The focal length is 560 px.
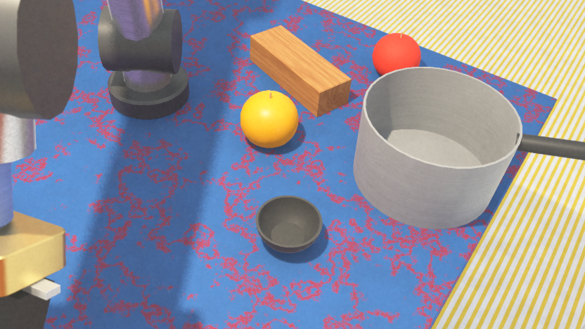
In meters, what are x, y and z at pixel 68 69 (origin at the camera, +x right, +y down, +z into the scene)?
(-0.147, -0.062, 0.365)

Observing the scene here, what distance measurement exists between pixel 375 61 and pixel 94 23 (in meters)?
0.517

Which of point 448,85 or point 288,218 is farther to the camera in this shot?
point 448,85

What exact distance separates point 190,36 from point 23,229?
0.698 m

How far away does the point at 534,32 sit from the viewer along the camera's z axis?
236.9 cm

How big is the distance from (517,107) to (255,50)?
441mm

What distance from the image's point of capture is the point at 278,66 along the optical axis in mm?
898

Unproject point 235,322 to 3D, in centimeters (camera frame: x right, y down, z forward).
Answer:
(-6.3, 17.3, 61.4)

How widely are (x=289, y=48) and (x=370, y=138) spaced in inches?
11.28

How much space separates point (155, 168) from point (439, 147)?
411mm

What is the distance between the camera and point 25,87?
0.303 m

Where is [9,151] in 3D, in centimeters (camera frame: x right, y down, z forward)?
(-17.1, -0.8, 33.5)

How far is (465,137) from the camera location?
2.713 ft

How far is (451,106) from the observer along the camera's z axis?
2.670 ft

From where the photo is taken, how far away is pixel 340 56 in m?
0.992

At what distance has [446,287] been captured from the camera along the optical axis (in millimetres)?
664

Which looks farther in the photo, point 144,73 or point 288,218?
point 144,73

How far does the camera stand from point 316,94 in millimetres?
844

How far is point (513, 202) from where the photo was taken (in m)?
1.668

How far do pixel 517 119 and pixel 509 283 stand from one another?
0.880 metres
